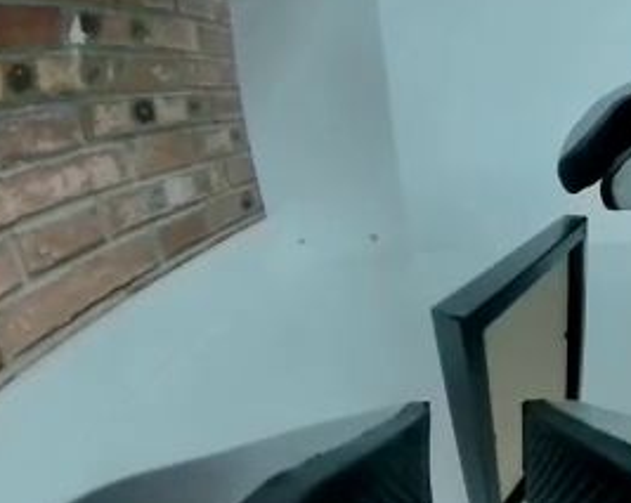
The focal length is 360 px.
Identify the one closer to the camera: the surface at (405, 116) or the surface at (407, 329).
surface at (407, 329)
Tell me the distance between the surface at (554, 414) and the surface at (405, 116). I need it in cm.
74.8
Which one is closer up, the surface at (393, 135) or the surface at (202, 367)?
surface at (202, 367)
Pick the farther one: the surface at (334, 239) or the surface at (223, 341).
surface at (334, 239)
How far is the surface at (223, 341) from the surface at (393, 135), in cm?
34.8
From this vantage point, how far off is the surface at (554, 414), in cm?
8.2
Using depth, how far is the surface at (334, 239) from the surface at (407, 329), in cm?
26.2
